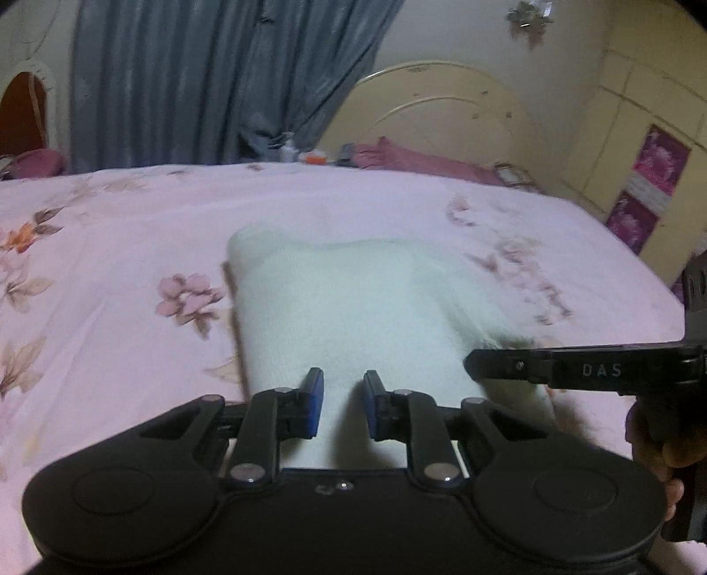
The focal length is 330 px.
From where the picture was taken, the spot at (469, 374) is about 19.3 cm away.
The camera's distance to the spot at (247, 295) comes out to 19.8 cm.
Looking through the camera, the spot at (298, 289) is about 19.4 cm away.
